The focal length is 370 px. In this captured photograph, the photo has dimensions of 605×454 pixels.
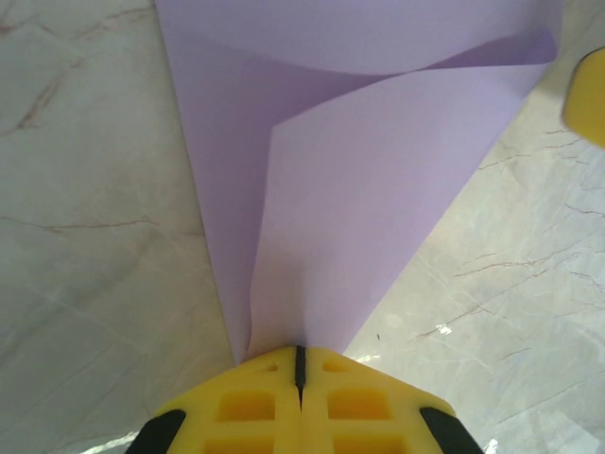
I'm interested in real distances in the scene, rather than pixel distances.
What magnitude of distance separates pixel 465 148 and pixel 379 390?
2.50 inches

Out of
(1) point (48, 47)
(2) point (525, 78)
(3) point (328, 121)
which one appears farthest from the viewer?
(2) point (525, 78)

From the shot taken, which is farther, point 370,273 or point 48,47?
point 370,273

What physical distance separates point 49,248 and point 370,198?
6.5 cm

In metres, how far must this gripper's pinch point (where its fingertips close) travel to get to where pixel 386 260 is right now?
0.04

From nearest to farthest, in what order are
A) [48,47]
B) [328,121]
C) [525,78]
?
[48,47]
[328,121]
[525,78]

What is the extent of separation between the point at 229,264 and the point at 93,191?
1.13 inches

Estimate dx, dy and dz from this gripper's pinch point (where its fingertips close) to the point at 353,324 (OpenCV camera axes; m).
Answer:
(0.014, -0.009, 0.006)

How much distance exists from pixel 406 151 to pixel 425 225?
22 mm

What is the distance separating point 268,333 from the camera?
87 mm

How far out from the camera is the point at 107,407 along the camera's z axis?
0.07m

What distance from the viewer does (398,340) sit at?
11.0 cm

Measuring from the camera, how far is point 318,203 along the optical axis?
0.08m

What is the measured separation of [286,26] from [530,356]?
0.16m

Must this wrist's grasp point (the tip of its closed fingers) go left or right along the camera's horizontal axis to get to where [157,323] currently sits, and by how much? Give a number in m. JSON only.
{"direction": "left", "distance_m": 0.029}

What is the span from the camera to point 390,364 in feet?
0.37

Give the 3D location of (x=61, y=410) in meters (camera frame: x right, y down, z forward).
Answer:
(-0.046, 0.035, 0.071)

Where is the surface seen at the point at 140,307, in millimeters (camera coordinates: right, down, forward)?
(-30, 15, 72)

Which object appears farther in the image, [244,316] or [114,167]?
[244,316]

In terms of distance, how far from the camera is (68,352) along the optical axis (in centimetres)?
6.8

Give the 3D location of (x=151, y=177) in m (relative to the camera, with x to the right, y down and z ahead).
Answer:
(-0.025, -0.009, 0.065)

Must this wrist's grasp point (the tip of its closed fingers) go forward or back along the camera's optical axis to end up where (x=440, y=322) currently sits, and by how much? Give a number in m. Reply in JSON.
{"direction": "forward", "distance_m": 0.023}

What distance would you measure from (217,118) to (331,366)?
0.06m

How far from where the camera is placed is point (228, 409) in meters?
0.07

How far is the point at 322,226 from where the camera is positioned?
0.275ft

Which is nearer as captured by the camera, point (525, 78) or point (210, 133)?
point (210, 133)

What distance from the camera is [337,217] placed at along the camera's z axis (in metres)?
0.09
